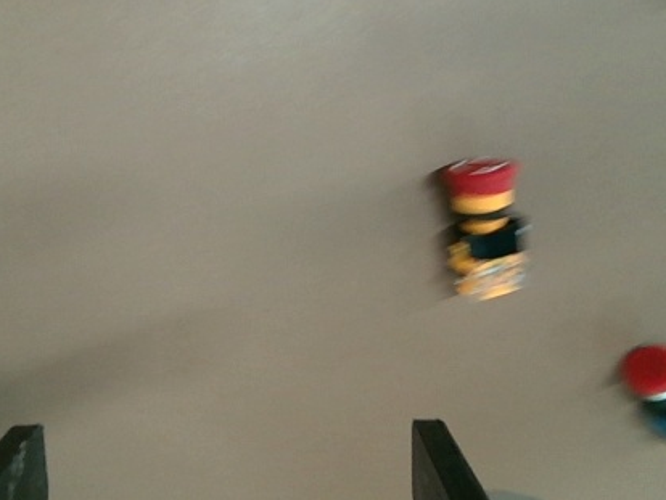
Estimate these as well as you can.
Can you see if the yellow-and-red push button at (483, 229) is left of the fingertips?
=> Nope.
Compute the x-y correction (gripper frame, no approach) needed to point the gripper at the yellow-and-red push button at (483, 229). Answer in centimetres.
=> right 13.3, up 2.5
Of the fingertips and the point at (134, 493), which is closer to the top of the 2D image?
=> The fingertips.
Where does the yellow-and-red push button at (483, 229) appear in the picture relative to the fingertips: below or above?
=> Above.
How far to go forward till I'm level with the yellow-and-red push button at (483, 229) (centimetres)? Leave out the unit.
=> 19.1
